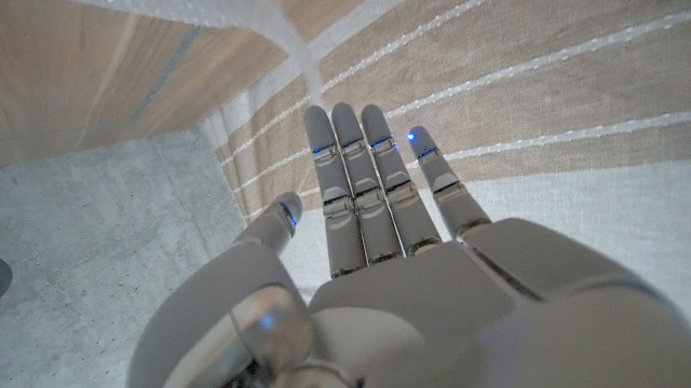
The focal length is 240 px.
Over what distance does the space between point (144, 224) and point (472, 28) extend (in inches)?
39.29

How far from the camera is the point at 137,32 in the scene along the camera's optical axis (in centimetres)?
30.7

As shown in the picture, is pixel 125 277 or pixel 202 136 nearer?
pixel 125 277

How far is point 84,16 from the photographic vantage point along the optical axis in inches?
9.92

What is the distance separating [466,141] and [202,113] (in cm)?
79.2

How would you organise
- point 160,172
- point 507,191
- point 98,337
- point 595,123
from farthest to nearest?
point 160,172, point 98,337, point 507,191, point 595,123

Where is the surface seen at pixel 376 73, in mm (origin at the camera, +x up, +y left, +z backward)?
(235, -72, -484)

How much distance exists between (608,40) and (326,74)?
0.451 m

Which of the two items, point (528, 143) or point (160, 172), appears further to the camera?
point (160, 172)

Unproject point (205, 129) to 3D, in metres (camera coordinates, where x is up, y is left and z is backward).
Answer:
(0.254, 0.526, -0.938)

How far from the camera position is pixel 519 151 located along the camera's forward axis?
1.322ft

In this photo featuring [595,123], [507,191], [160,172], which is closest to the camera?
[595,123]

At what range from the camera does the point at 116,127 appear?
24.27 inches

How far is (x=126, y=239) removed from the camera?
0.748 m

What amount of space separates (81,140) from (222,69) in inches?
17.12

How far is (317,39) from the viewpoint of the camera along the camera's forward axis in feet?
1.723

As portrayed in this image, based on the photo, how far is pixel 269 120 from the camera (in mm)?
710

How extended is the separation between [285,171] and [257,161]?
0.136m

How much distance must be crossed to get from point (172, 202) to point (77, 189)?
0.232 m

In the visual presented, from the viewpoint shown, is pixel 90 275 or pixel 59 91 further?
pixel 90 275

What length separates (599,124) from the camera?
0.341 meters

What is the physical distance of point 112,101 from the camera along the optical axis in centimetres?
46.9

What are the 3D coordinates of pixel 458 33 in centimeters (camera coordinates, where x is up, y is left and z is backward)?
(24.9, -19.1, -38.9)
